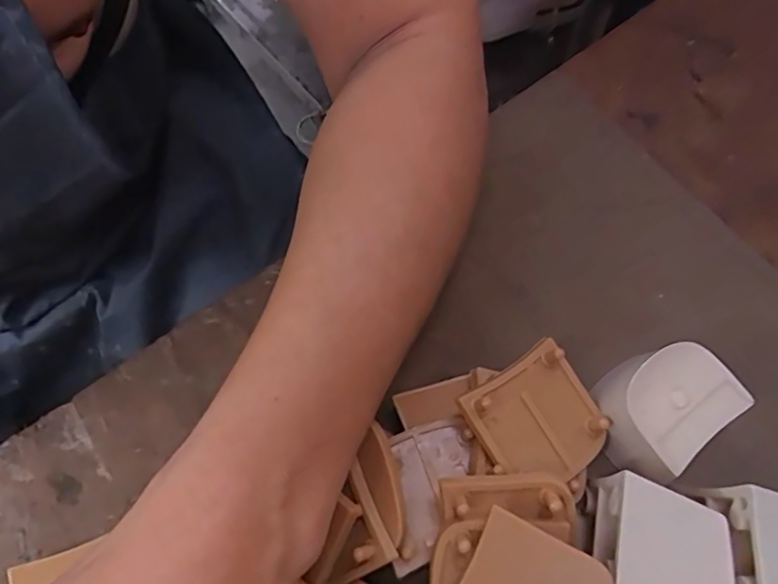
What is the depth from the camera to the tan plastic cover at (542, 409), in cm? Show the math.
Edge pixels: (503, 370), (577, 475)
True size parallel to the image plane: about 5.2 cm
Apparent size = sqrt((577 - 503)^2 + (475 - 370)^2) = 128 px
Focal length: about 580 px
Distance from the camera = focal length * true size / apparent size = 580 * 5.2 / 128 = 23.6 cm
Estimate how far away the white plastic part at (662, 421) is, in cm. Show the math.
Edge pixels: (608, 458), (715, 355)
True size parallel to the image plane: about 6.2 cm
Apparent size = sqrt((715 - 608)^2 + (458 - 355)^2) = 149 px
Distance from the camera = focal length * true size / apparent size = 580 * 6.2 / 149 = 24.1 cm
